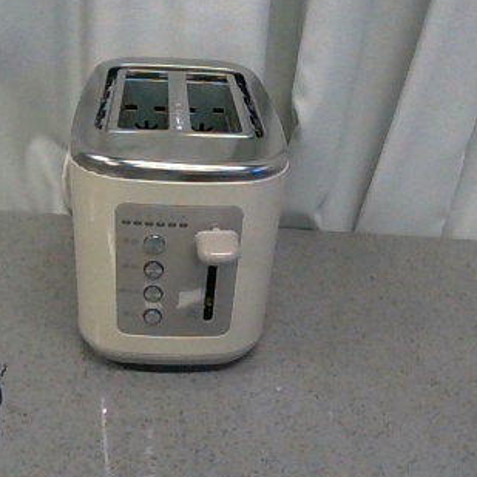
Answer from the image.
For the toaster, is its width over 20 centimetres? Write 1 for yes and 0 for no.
0
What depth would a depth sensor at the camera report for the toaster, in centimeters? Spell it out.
Thirty-nine centimetres
